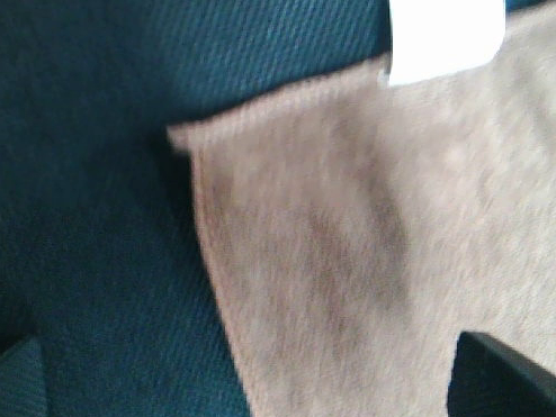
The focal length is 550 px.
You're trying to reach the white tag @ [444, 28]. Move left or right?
right
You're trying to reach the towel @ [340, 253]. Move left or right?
right
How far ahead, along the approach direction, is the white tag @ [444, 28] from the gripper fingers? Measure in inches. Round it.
2 inches
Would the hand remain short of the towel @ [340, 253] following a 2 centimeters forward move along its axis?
yes
